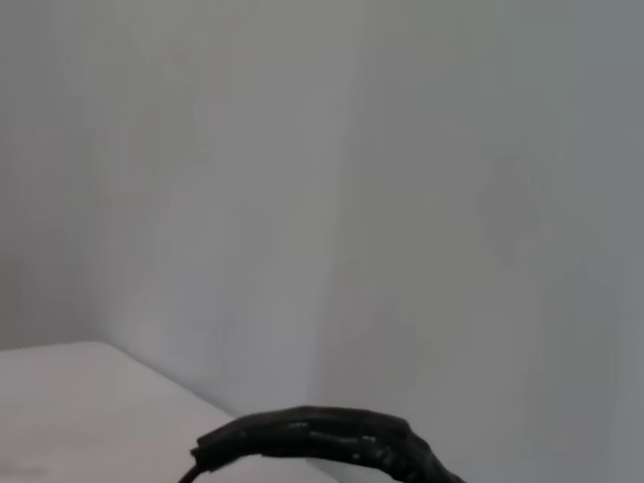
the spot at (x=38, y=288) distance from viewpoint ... 101.3 cm
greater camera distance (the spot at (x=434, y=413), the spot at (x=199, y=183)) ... The spot at (x=199, y=183)
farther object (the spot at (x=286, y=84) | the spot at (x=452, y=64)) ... The spot at (x=286, y=84)
